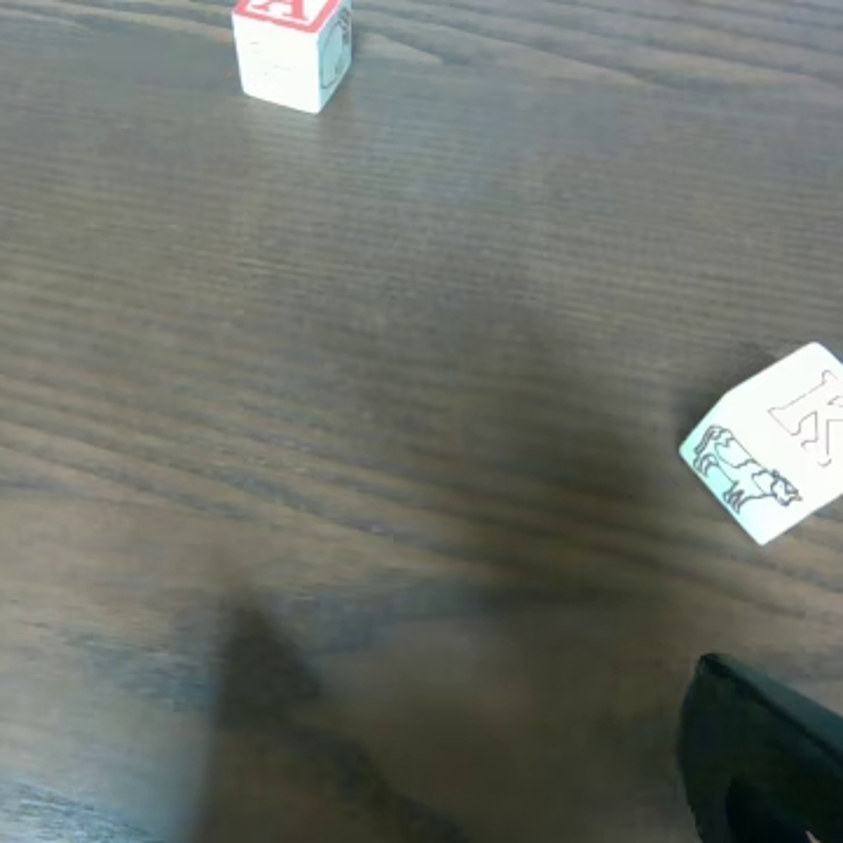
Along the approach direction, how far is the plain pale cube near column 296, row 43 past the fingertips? I'd say 0.195 m.
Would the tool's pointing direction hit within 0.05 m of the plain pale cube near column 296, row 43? no
